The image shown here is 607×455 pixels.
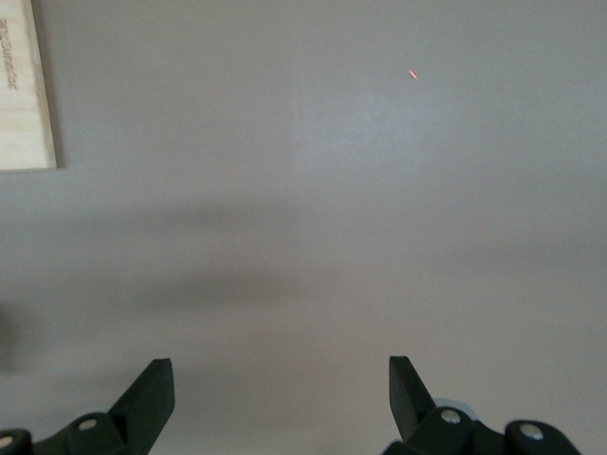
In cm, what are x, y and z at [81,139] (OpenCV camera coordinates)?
(-25.7, -10.2, 41.7)

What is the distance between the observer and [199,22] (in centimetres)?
40.2

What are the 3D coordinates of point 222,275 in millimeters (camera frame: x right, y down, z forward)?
(-102, 57, 449)

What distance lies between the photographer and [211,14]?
0.40 metres

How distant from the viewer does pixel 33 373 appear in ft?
1.51

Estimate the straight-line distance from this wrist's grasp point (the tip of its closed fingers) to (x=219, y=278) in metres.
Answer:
0.30

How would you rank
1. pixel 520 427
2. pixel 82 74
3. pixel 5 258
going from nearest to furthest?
pixel 520 427
pixel 82 74
pixel 5 258

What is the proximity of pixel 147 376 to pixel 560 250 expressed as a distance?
0.50m

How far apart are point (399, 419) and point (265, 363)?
365 millimetres

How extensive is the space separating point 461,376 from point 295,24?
484 millimetres

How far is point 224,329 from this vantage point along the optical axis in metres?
0.46

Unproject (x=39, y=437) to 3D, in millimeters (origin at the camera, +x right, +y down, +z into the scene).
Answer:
(-346, 271, 473)

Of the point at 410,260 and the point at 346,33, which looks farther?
the point at 410,260

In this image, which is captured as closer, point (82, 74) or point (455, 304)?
point (82, 74)

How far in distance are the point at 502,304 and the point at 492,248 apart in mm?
76

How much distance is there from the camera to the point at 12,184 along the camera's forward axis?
42.2cm

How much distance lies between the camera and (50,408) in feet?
1.53

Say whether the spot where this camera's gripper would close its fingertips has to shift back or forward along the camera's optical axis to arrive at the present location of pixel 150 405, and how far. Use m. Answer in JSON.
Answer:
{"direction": "back", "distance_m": 0.037}

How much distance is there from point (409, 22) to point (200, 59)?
238mm

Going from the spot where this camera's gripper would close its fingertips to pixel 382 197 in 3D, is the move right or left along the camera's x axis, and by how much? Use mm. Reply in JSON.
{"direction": "right", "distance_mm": 103}

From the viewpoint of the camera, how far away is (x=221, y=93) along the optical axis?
1.361ft

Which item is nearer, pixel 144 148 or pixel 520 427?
pixel 520 427

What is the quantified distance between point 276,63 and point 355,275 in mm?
266

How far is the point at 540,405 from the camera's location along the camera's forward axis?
49.5 centimetres

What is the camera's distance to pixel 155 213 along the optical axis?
43.4 cm

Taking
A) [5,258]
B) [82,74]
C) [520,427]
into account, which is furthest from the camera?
[5,258]

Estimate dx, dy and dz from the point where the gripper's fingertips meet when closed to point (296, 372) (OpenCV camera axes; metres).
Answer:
(-0.001, 0.125, 0.310)
